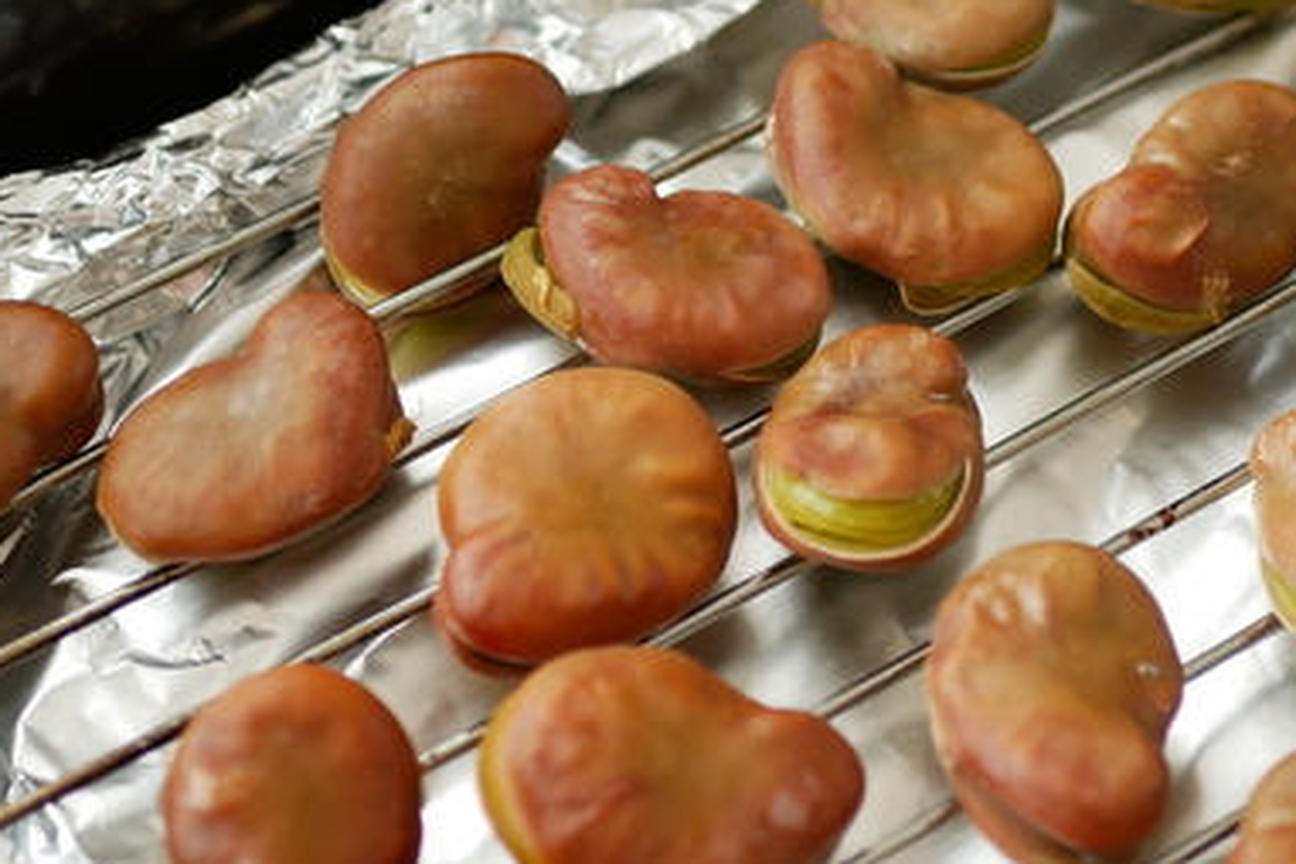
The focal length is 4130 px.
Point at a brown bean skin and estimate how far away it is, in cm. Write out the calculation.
Location: (661, 787)
Endpoints: (481, 753), (848, 818)
Span in the image = sqrt((848 - 481)**2 + (818 - 753)**2) = 373 px
Physical span ~ 2.7 cm
Distance from the camera = focal length * physical span / span in the image = 4130 * 2.7 / 373 = 29.9 cm
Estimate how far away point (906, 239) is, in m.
0.33
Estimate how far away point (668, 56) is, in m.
0.35
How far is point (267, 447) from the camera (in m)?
0.32
